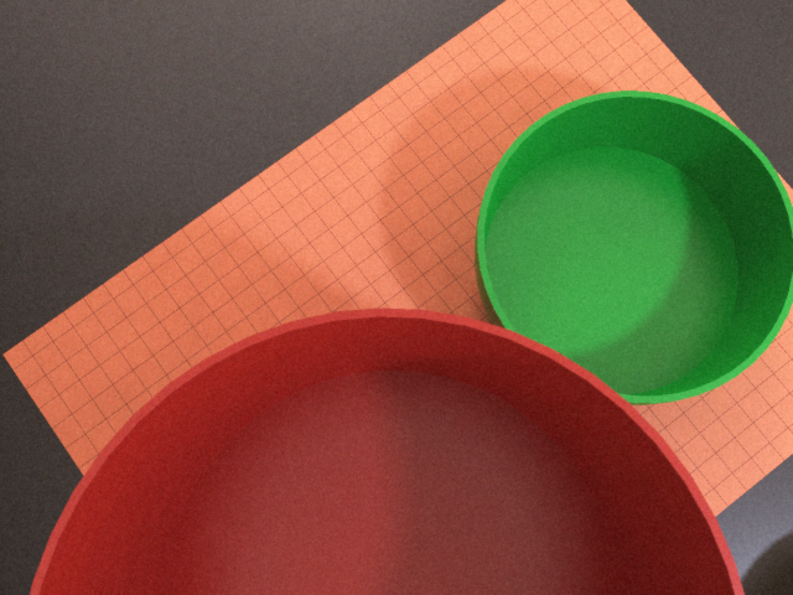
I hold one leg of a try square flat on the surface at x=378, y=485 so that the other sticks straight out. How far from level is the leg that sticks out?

90 deg

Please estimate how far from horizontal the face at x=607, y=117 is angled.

86 deg

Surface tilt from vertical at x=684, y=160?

10 deg

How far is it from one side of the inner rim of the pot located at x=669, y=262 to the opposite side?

12.6 cm

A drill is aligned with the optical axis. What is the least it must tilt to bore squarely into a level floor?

11 deg

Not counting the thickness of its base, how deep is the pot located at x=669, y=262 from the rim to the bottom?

4.7 cm

